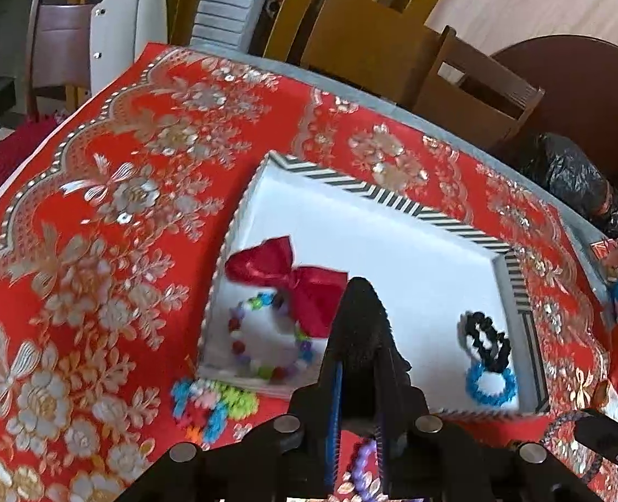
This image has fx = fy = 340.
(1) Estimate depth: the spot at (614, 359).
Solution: ~35.4 centimeters
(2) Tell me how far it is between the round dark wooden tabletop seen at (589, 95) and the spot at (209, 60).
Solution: ~126.2 centimeters
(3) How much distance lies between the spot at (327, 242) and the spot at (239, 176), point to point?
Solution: ~12.1 centimeters
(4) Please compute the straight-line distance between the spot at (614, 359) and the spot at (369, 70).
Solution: ~97.2 centimeters
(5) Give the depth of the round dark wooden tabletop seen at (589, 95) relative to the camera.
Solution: ~82.7 centimeters
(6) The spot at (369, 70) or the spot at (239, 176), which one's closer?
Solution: the spot at (239, 176)
